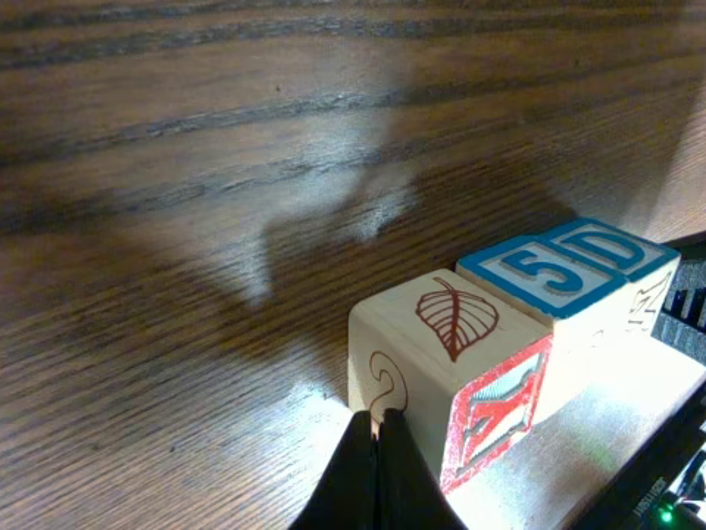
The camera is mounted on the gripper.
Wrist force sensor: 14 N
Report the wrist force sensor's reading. 14 N
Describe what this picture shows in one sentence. A close view of a dark brown wood-grain surface with a few wooden toy blocks lined up on it, one showing a leaf and others a blue 5 and D, with dark gripper tips at the bottom edge.
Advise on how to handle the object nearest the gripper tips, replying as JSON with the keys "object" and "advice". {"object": "wooden block with a leaf on top", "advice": "Grip it gently on two opposite faces and lift it straight up, so the neighbouring block isn't knocked."}
how far away is the leaf-topped block at (453, 354) from the camera in this shot
Answer in mm. Roughly is fine. Tell me briefly. Roughly 84 mm from the viewpoint.
dist the point at (27, 464) to the leaf-topped block at (453, 354) (mm)? Roughly is fine. Tell me briefly. Looks like 68 mm.
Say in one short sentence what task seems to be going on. The gripper seems to be arranging or picking up items in a row.
Which is nearest the camera out of the point at (650, 178) and the point at (5, 230)? Tell me briefly. The point at (5, 230) is closer.
